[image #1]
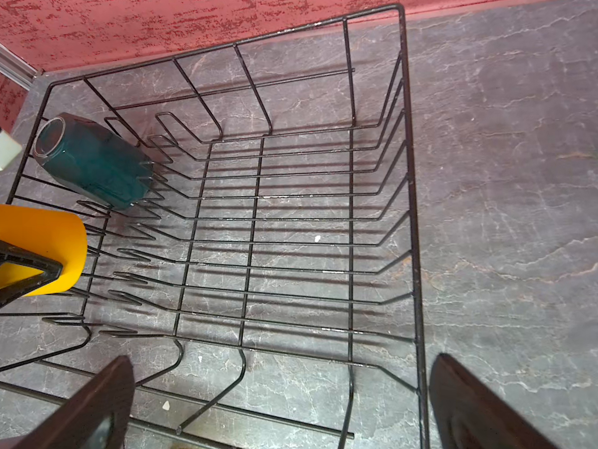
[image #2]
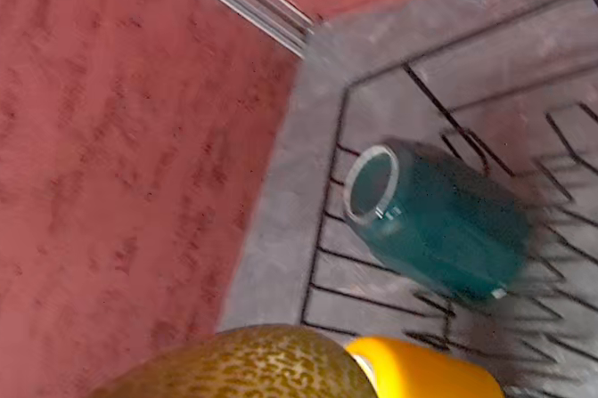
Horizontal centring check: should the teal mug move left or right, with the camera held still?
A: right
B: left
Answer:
B
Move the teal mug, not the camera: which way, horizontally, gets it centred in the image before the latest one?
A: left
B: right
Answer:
B
